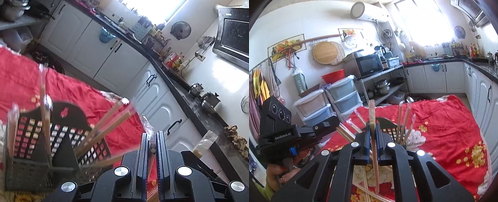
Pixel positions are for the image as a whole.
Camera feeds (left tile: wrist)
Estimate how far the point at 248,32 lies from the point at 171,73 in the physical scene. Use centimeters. approximately 86.4 centimeters
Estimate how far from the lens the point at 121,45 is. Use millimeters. approximately 1858 millimeters
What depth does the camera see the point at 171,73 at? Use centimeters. approximately 155.1 centimeters
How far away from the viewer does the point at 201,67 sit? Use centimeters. approximately 195.8 centimeters
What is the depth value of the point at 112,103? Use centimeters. approximately 70.3 centimeters
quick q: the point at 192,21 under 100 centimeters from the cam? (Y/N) N
